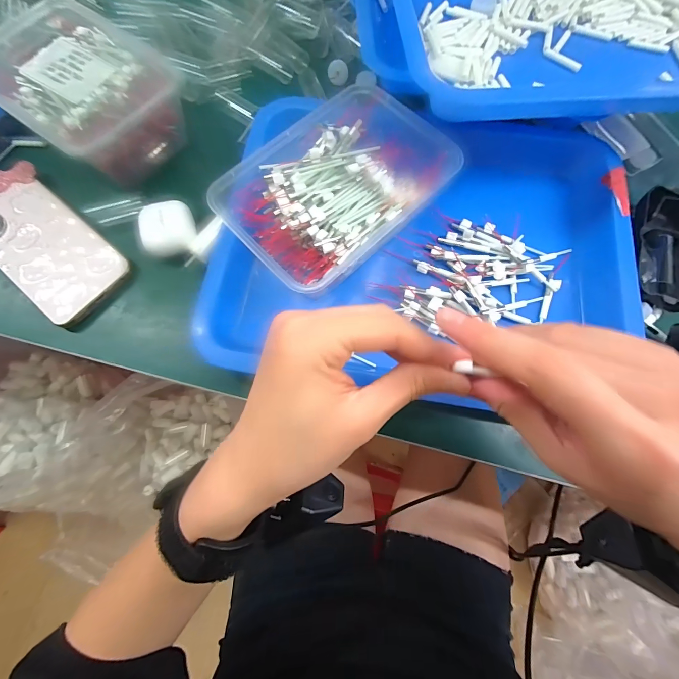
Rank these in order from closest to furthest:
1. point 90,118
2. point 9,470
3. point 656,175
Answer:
point 90,118 → point 656,175 → point 9,470

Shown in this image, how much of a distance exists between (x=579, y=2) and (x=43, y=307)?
51.3 cm

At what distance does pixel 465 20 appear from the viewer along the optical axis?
0.266 m

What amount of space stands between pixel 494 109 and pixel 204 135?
12.24 inches

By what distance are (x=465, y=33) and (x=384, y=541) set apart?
526 mm

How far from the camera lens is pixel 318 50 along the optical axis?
356 millimetres

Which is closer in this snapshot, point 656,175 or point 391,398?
point 391,398

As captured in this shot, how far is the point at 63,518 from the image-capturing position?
19.35 inches

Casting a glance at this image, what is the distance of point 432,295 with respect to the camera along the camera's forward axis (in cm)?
27.3

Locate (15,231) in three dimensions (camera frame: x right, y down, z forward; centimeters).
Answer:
(-28.7, -9.6, 29.3)

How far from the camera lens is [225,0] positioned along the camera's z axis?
372 mm

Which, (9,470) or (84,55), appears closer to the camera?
(84,55)

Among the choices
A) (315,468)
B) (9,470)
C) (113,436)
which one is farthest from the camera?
(113,436)

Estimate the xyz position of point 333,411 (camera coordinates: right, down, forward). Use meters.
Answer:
(-0.002, 0.030, 0.138)

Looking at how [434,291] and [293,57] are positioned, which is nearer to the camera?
[434,291]

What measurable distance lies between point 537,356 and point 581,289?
22.1 cm

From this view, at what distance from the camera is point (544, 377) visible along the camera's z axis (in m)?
0.112

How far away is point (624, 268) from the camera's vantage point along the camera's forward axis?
255 millimetres

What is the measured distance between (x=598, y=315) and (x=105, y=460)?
82.4 centimetres

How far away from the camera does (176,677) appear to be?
0.226 m

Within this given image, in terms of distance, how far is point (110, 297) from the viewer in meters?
0.286

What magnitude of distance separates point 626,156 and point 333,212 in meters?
0.310

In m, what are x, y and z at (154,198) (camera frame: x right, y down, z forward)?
(-0.194, -0.149, 0.346)
